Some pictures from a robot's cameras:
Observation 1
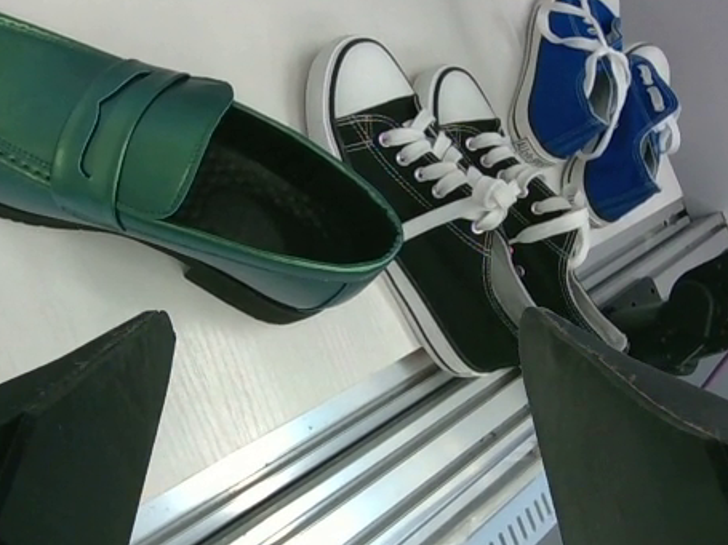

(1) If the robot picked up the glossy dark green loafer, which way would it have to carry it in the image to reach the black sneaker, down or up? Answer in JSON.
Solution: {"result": "down"}
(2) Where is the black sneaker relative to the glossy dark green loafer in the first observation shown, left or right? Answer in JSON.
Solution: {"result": "right"}
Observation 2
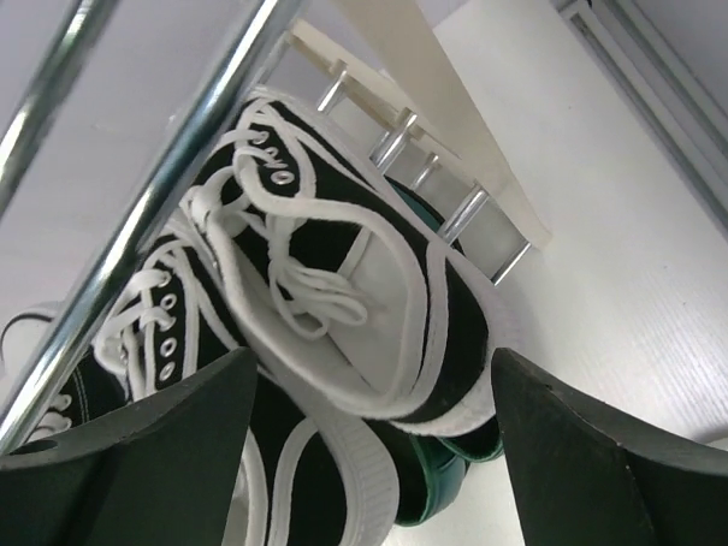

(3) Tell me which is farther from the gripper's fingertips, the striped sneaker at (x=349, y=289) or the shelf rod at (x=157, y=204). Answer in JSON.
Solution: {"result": "shelf rod"}
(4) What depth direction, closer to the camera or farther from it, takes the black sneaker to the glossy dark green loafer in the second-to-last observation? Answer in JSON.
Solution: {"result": "closer"}
